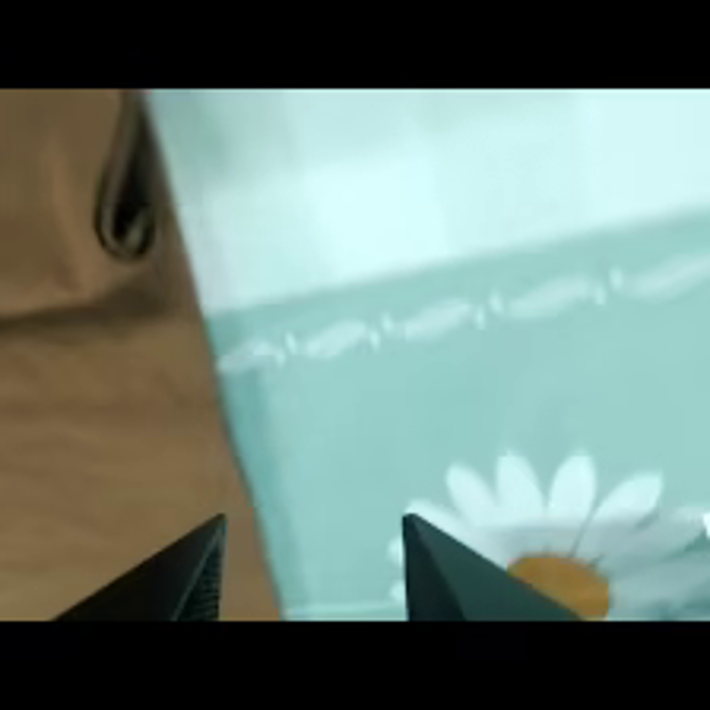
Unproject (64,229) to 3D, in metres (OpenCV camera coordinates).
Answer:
(-0.087, -0.059, 0.259)

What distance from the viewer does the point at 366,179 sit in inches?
9.01

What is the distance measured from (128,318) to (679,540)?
20.8cm

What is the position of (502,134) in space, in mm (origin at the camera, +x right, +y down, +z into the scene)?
(56, -75, 209)

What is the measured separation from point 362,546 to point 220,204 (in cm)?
14.1

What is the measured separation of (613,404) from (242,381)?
0.426 ft

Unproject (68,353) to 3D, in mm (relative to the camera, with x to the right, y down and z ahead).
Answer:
(-94, -16, 286)

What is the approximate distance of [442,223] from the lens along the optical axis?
0.23 meters

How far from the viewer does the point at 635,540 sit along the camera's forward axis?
9.86 inches

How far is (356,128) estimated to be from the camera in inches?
8.84

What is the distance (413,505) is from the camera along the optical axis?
27.3 centimetres

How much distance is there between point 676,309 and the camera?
21.7cm

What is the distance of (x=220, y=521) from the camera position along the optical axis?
0.19 meters

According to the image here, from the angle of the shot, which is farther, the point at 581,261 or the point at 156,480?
the point at 156,480

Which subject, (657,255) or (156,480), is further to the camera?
(156,480)

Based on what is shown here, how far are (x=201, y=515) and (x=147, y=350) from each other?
74 millimetres

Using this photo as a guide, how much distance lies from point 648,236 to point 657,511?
94mm

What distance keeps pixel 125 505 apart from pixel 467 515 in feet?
0.47

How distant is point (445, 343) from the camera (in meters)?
0.24

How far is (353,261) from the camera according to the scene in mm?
240
